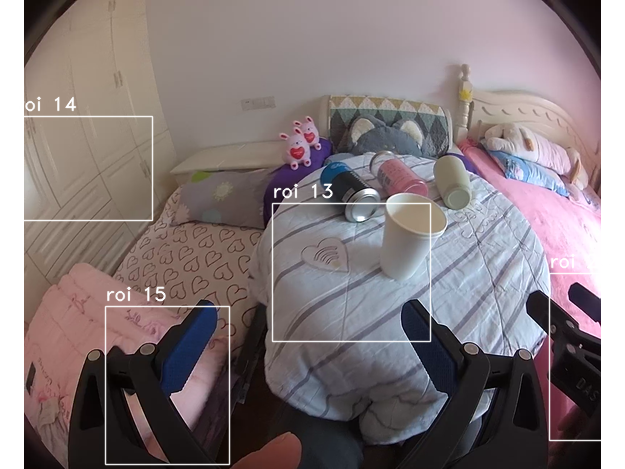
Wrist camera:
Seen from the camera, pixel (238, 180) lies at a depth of 1128 mm.
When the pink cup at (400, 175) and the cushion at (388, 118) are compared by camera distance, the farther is the cushion.
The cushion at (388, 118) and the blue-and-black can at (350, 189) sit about 946 mm from each other.
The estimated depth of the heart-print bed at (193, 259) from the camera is 959 mm.
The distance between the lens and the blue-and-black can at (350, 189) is 340 mm.
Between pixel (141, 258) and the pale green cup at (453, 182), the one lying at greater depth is pixel (141, 258).
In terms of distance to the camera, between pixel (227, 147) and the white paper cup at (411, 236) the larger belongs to pixel (227, 147).
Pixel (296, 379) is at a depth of 278 mm.
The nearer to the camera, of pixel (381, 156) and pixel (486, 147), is pixel (381, 156).
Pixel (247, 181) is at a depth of 1103 mm.
